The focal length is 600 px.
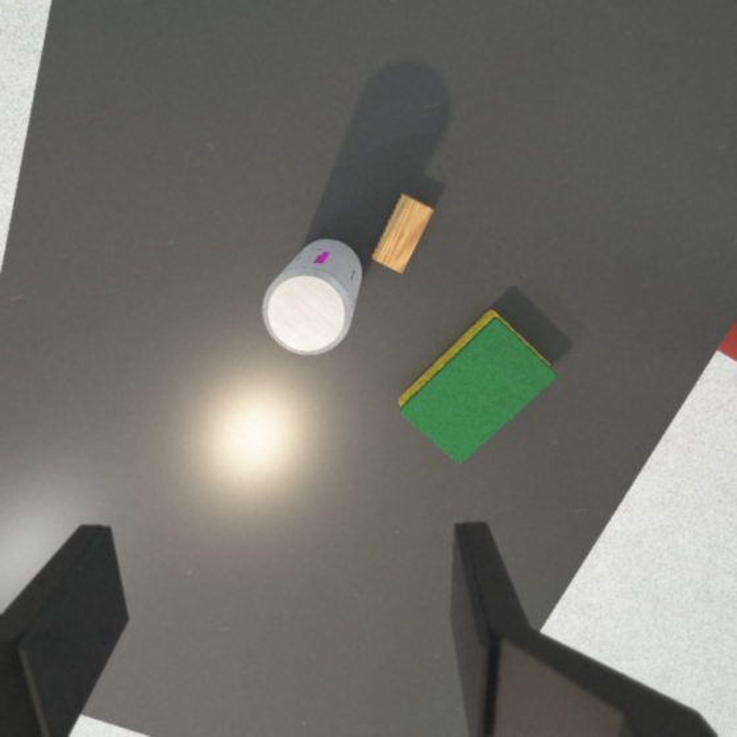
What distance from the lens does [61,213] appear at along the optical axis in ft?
1.55

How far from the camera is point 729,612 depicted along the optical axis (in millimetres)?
1434

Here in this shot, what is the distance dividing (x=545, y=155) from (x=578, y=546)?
0.34m

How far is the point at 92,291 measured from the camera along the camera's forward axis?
1.613ft

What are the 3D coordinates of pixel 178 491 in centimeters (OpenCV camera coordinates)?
(-17.4, 11.2, 55.1)

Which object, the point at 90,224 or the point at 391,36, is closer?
the point at 391,36

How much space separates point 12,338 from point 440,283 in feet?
1.18

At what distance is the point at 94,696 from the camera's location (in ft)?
2.10

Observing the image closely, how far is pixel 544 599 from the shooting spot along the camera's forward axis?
0.58 meters

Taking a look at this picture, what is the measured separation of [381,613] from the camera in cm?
58.9

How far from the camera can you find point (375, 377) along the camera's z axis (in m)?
0.51

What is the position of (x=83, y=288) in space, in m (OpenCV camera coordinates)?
(-0.232, -0.065, 0.491)

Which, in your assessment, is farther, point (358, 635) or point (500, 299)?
point (358, 635)

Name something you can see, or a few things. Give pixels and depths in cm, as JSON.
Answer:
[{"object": "can", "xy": [313, 298], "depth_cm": 35.0}, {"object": "block", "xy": [402, 233], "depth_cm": 44.8}, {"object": "sponge", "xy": [475, 387], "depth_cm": 47.7}]

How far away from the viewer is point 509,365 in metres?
0.47

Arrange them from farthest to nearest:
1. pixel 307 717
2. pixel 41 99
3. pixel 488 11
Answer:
pixel 307 717 > pixel 41 99 > pixel 488 11

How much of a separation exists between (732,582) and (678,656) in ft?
0.78

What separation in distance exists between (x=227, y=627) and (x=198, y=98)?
1.584 feet
